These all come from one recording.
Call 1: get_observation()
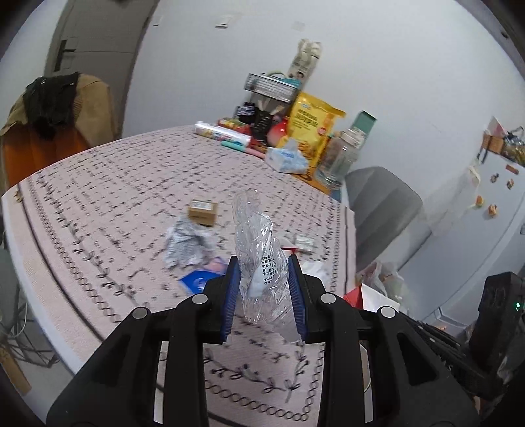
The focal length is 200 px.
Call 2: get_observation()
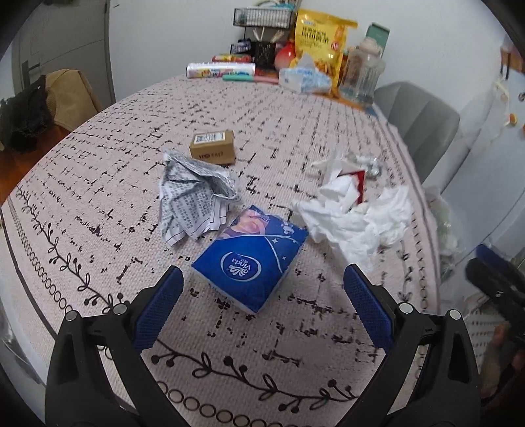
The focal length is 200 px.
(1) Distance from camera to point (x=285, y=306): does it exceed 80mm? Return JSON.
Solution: {"estimate": true}
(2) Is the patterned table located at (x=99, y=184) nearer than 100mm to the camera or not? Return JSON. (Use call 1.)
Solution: {"estimate": false}
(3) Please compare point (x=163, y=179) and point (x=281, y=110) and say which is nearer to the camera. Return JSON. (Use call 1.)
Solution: {"estimate": "point (x=163, y=179)"}
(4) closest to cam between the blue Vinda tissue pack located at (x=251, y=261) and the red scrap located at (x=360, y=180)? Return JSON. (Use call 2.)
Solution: {"estimate": "blue Vinda tissue pack"}
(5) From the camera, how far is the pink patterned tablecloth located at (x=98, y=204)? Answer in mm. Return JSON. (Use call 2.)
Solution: {"estimate_mm": 162}
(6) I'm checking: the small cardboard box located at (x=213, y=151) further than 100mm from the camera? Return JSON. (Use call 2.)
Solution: {"estimate": true}
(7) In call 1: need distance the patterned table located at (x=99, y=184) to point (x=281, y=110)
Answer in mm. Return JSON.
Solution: {"estimate_mm": 848}
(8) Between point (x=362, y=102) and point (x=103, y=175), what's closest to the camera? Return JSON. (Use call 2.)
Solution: {"estimate": "point (x=103, y=175)"}
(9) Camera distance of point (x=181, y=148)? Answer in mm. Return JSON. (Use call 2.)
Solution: {"estimate_mm": 235}
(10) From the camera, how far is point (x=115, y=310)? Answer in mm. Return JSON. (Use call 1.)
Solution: {"estimate_mm": 161}
